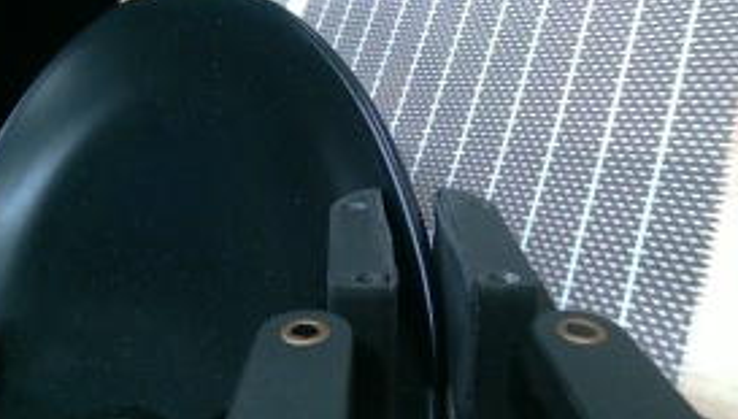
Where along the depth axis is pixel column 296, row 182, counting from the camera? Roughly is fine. 147 millimetres
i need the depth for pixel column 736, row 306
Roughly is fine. 111 millimetres
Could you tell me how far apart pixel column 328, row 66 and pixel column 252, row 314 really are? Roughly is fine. 65 millimetres
